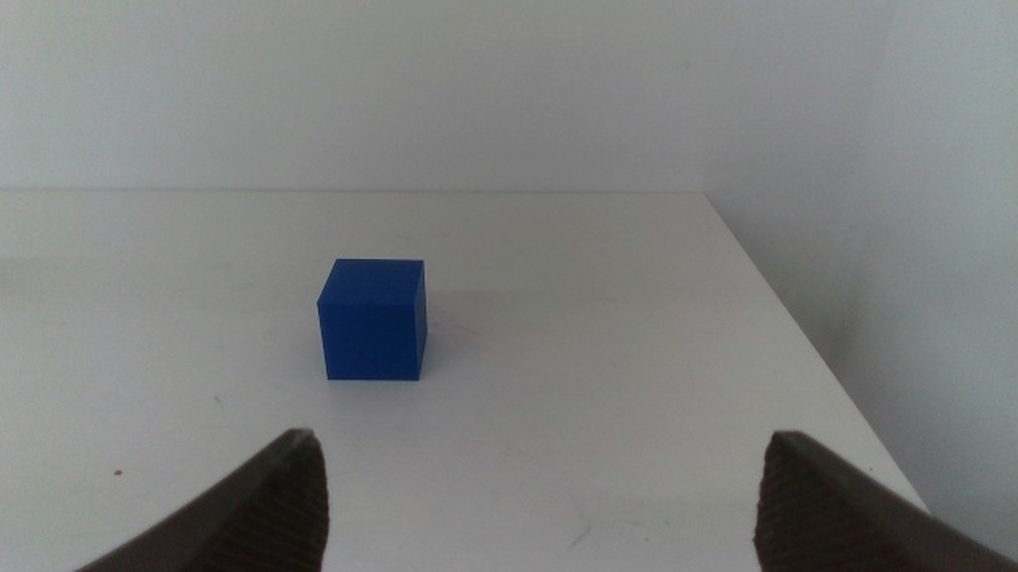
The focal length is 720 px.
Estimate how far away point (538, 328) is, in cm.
46.2
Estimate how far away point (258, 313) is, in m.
0.466
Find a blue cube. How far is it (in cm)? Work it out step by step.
Location: (373, 302)
Edge pixels: (372, 259), (372, 378)
Span in pixels = 378 - 259 = 119 px
Real span ≈ 6.9 cm
Distance = focal length * real span / span in pixels = 720 * 6.9 / 119 = 41.7 cm
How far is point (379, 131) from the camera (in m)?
0.636
